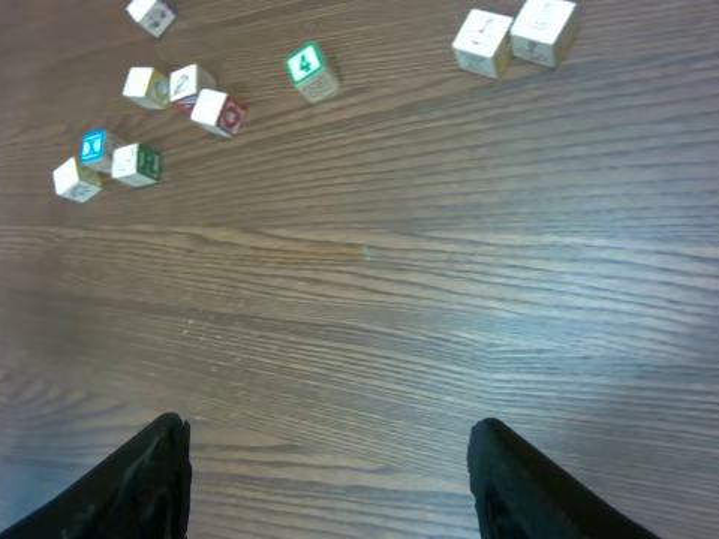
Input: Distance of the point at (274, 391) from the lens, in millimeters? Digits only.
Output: 370
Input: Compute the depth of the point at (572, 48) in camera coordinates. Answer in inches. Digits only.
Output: 12.9
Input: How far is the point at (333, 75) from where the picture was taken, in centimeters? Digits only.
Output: 38.4
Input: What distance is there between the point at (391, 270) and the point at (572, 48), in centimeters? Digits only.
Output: 19.3
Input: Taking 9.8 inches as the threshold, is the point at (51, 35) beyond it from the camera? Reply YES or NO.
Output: YES
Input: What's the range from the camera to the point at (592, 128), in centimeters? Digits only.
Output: 31.4
